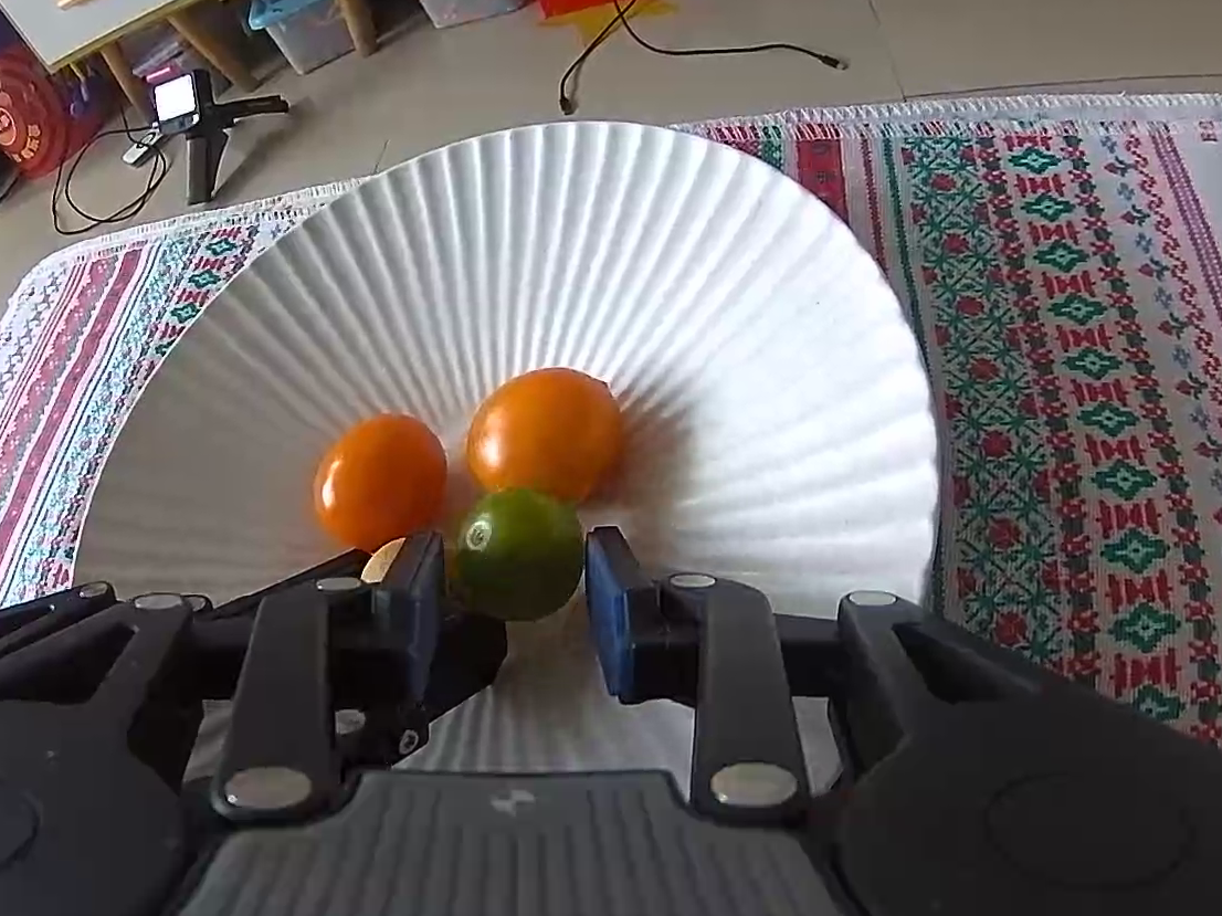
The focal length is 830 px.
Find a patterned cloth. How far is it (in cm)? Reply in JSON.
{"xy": [1151, 301], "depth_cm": 16.7}
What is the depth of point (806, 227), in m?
0.17
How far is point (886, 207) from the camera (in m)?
0.21
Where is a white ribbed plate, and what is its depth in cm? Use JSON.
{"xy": [654, 261], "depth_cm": 19.7}
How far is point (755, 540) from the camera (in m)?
0.15
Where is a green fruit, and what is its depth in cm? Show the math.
Pixel: (518, 550)
Opposite edges: (496, 616), (541, 494)
Size in pixels = sqrt((541 - 496)^2 + (616 - 494)^2) = 130 px
Physical size ≈ 2.2 cm
Depth = focal length * physical size / size in pixels = 830 * 2.2 / 130 = 14.0 cm
